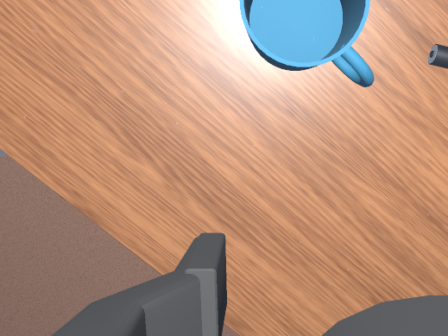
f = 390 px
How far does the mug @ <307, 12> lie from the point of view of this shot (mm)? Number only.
344
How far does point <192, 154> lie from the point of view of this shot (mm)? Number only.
387
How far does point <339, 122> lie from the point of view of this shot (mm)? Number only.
365
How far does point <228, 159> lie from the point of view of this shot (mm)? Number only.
384
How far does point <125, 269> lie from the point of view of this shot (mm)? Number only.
1172
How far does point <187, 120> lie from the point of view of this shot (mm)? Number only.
381
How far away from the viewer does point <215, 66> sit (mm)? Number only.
367
